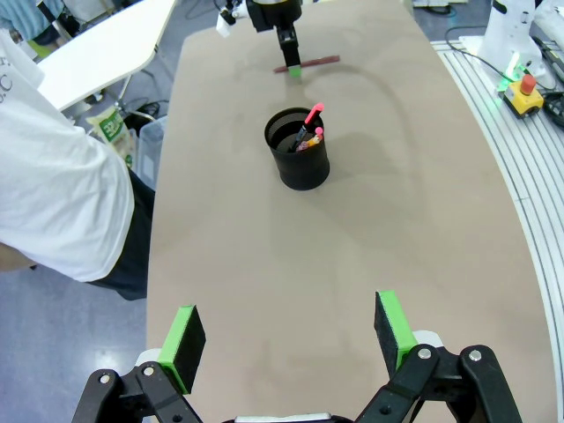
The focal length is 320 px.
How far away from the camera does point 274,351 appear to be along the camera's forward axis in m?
0.408

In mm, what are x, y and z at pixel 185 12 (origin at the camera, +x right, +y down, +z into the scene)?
(-992, -2093, 2679)

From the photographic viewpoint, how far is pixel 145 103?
7.185 ft

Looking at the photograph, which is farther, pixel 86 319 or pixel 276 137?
pixel 86 319

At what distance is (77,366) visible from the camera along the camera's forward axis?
4.776 ft

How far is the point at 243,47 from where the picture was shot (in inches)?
27.28

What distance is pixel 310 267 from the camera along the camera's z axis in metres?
0.445

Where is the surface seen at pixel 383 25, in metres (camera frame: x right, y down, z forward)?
(0.237, -0.453, 0.632)

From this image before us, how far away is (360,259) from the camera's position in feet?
1.426

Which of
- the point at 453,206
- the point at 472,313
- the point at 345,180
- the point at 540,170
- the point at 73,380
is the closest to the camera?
the point at 472,313

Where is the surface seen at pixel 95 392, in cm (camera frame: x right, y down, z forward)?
(-6.1, 5.7, 8.1)

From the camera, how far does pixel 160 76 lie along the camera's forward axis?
232.8 centimetres

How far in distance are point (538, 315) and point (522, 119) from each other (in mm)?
524

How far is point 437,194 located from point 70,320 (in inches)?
79.38

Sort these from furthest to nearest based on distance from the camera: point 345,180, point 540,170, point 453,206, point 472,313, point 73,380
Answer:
1. point 73,380
2. point 540,170
3. point 345,180
4. point 453,206
5. point 472,313

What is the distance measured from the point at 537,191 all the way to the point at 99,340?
6.513 ft

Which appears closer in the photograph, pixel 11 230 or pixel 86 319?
pixel 11 230

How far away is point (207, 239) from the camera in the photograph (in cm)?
49.9

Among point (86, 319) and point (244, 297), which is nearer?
point (244, 297)

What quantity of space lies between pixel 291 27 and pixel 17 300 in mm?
2565

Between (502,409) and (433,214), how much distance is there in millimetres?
411

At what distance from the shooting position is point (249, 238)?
48.4 cm

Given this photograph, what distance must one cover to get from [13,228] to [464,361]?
2.201ft
